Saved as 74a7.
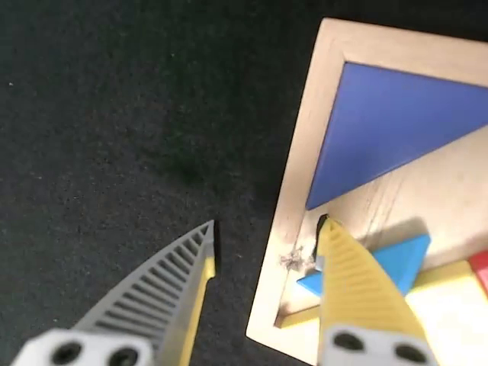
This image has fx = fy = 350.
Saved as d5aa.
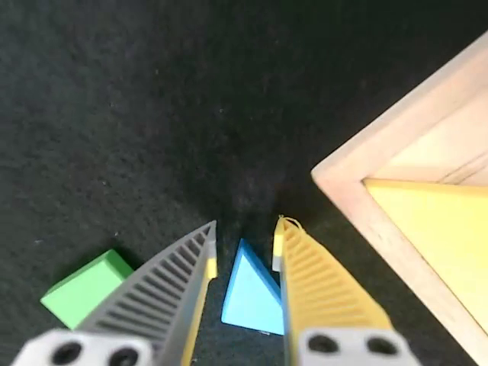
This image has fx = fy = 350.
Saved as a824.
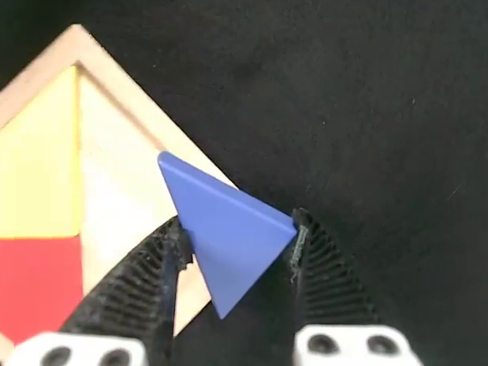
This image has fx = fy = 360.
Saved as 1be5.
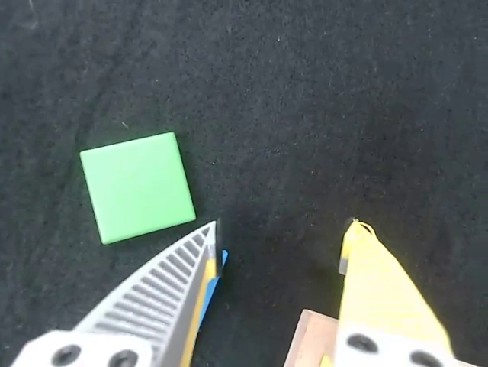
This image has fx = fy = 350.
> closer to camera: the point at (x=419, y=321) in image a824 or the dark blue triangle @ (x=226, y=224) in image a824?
The dark blue triangle @ (x=226, y=224) in image a824
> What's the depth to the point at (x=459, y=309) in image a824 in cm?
19.6 centimeters
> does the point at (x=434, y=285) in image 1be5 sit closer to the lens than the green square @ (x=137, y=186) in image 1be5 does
No
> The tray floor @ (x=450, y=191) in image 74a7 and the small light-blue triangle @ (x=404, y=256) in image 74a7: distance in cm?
2.5 centimeters
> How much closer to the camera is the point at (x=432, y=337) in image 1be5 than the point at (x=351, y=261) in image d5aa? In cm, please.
4.8 centimeters
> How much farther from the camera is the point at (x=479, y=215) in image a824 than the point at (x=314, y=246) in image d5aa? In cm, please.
8.5 centimeters
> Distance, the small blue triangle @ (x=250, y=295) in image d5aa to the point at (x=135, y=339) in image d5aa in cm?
6.1 centimeters
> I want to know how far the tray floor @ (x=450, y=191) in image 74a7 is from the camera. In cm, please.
10.7 centimeters
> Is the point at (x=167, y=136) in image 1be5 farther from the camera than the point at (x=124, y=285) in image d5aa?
Yes
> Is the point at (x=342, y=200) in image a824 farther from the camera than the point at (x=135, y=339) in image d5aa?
Yes
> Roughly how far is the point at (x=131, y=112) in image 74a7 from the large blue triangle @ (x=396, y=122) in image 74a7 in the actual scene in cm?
9.4 centimeters
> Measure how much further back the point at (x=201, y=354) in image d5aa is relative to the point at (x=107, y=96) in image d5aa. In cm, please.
3.9 centimeters
